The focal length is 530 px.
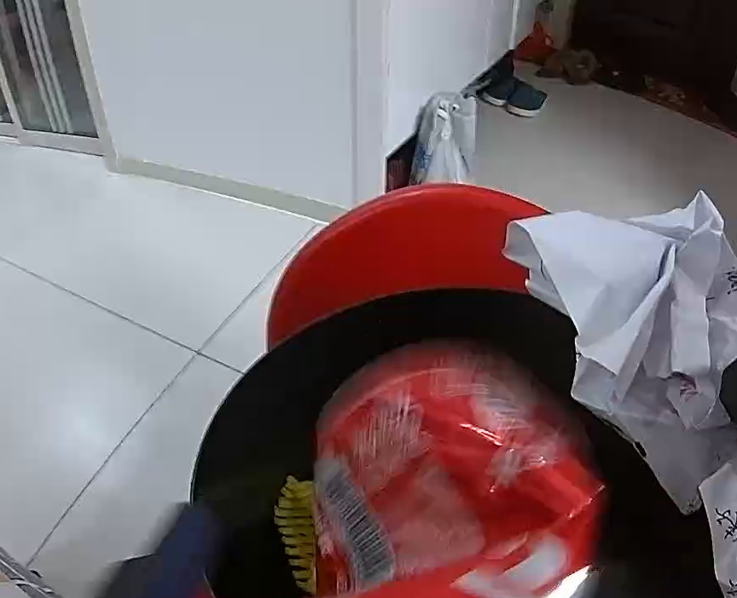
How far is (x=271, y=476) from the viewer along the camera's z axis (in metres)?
0.227

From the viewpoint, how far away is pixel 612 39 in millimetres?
2399

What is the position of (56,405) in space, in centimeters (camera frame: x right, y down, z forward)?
(-59.8, 18.7, 86.9)

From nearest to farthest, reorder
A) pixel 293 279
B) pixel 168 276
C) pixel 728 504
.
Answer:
pixel 728 504
pixel 293 279
pixel 168 276

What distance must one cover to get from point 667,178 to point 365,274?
1.569m

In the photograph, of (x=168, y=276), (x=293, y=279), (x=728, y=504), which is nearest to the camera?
(x=728, y=504)

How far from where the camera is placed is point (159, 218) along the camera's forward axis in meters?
1.279

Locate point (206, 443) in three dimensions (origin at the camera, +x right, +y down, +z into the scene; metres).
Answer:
(-0.060, 0.053, 0.184)

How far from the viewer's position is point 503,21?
1.567m

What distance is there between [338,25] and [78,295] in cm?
80.5

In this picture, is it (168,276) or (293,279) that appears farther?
(168,276)

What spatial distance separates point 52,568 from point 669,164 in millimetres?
2028

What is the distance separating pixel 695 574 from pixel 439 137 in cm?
106.0

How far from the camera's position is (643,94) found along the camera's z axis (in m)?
2.077

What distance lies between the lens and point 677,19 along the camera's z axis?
84.64 inches

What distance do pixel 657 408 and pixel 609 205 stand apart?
4.537 feet

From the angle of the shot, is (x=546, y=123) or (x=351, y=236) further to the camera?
(x=546, y=123)

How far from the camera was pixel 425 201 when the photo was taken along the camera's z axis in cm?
34.1

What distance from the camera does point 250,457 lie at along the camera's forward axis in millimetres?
211

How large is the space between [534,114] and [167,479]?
1.648 meters

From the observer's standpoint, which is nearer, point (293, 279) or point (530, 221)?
point (530, 221)

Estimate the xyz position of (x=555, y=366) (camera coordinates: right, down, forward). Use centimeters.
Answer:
(9.8, 3.3, 26.1)

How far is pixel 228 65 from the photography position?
3.469ft
